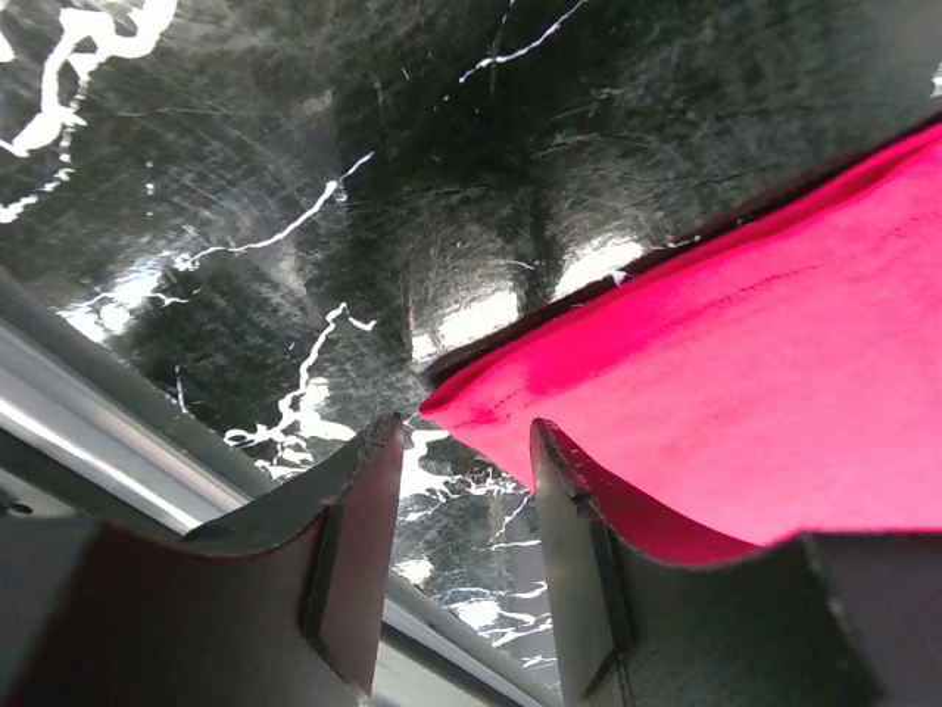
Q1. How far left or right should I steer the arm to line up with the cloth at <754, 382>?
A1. Right: 80 mm

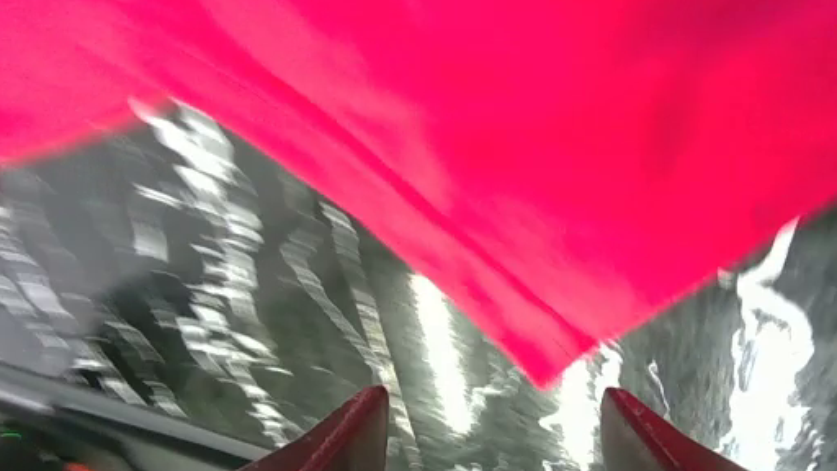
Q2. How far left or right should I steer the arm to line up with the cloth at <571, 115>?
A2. Right: 18 mm

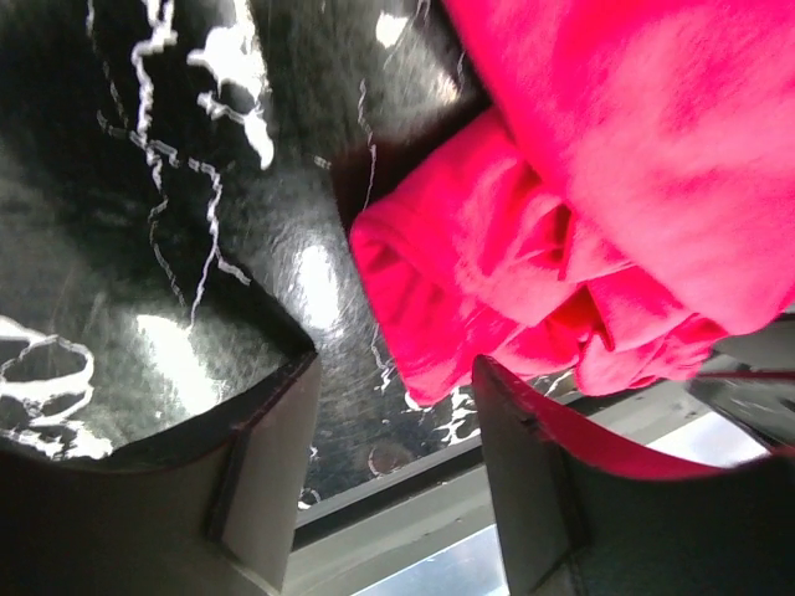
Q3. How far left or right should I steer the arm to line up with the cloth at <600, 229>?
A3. Right: 55 mm

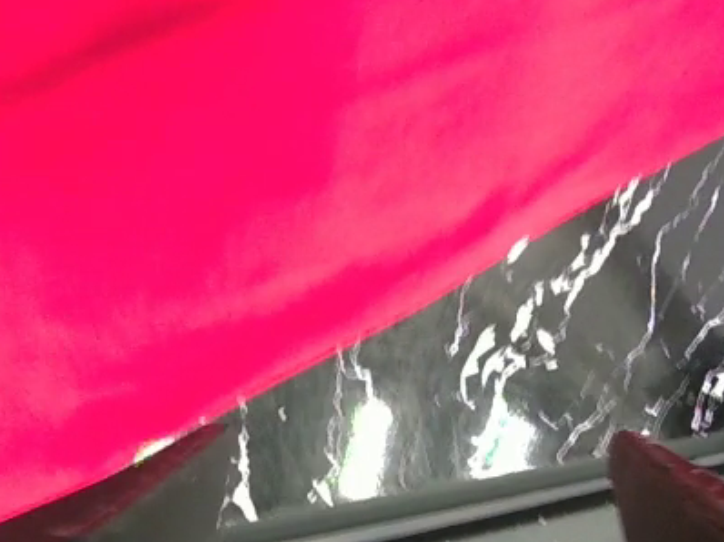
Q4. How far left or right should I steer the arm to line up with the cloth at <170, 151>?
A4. Left: 70 mm

